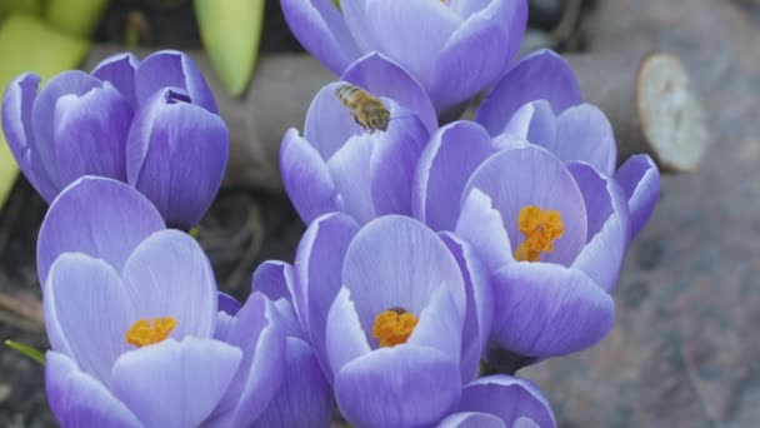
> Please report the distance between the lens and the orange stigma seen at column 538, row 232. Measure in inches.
13.4 inches from the camera.
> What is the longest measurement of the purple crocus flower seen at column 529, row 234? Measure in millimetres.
Roughly 52 millimetres at its longest.
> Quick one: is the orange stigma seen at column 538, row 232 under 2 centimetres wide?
Yes.
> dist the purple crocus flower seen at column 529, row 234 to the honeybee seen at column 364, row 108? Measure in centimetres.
That's roughly 4.3 centimetres.
